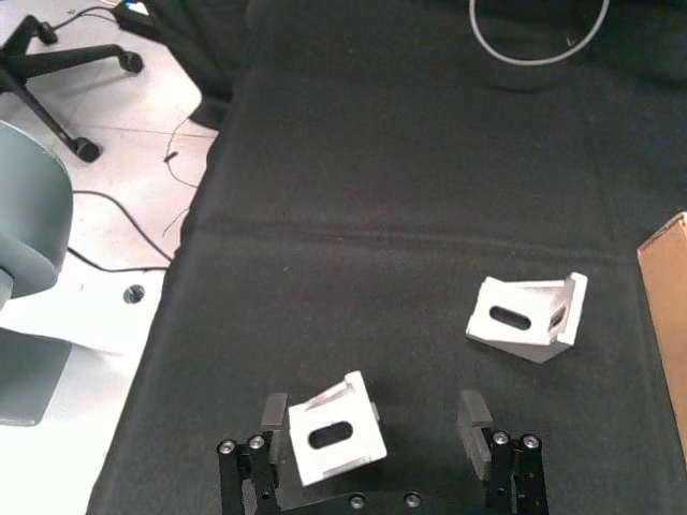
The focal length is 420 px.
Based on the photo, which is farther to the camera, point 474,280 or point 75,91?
point 75,91

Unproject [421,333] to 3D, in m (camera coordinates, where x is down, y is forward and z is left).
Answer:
(0.040, 0.227, -0.042)

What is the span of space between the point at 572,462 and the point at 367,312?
12.1cm

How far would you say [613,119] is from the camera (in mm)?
286

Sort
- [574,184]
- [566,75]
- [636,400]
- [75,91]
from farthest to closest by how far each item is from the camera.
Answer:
1. [75,91]
2. [566,75]
3. [574,184]
4. [636,400]

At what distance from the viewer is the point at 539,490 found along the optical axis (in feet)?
0.396

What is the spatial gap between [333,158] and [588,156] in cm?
16.7

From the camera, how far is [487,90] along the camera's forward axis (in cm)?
30.2

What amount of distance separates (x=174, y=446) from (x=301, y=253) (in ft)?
0.395

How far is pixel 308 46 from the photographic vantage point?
13.03 inches

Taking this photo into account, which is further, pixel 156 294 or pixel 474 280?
pixel 156 294

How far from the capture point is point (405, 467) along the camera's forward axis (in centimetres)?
19.9

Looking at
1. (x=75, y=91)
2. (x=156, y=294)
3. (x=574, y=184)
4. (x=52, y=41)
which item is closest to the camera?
(x=574, y=184)

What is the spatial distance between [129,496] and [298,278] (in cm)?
13.4

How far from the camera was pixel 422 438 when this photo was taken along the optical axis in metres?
0.204

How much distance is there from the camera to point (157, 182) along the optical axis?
1.231 m

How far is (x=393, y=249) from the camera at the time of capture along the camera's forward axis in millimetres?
250

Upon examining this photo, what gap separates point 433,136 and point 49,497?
53.5cm

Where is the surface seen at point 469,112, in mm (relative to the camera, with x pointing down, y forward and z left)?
(-102, 294, -89)

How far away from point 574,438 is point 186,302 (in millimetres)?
213

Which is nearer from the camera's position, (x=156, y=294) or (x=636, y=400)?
(x=636, y=400)

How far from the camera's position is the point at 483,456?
0.131 m

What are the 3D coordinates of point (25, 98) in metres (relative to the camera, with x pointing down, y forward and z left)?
(-0.492, 1.284, 0.973)
